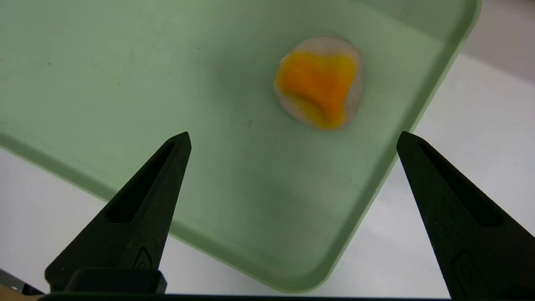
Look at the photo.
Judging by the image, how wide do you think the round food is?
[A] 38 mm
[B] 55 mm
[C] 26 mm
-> [B] 55 mm
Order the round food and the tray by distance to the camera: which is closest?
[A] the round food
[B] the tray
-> [A] the round food
